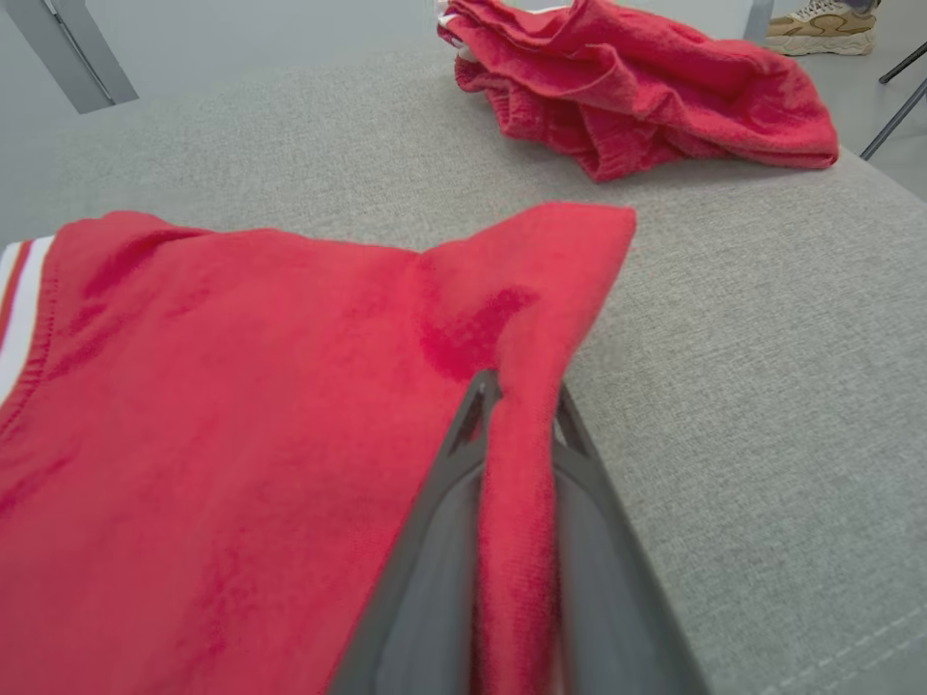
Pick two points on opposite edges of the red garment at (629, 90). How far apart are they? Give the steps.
Real size: about 16.8 cm
Endpoints: (466, 90), (815, 90)
Size in pixels = 815 - 466 = 349 px
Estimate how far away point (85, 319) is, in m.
0.147
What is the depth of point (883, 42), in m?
1.186
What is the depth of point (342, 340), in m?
0.130
